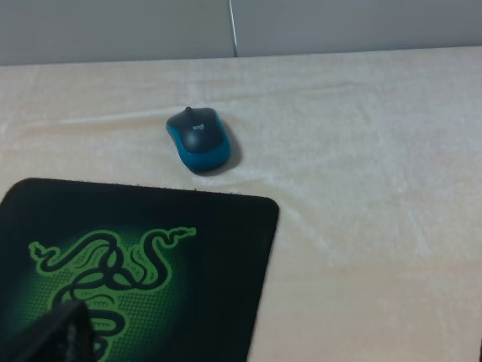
> How far are the fingers' ends from the mouse at (197,130)?
about 16.2 inches
